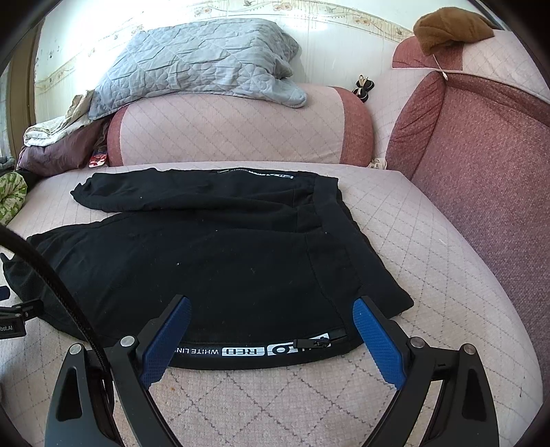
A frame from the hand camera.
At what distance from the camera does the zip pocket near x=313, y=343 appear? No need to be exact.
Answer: 0.14 m
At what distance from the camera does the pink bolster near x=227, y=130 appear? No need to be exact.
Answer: 0.48 m
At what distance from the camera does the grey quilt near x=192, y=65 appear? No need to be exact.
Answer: 0.38 m
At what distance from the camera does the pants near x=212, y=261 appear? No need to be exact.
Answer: 0.20 m
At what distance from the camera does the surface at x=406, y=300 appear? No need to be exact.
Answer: 0.16 m
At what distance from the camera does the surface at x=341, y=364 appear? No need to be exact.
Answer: 0.13 m
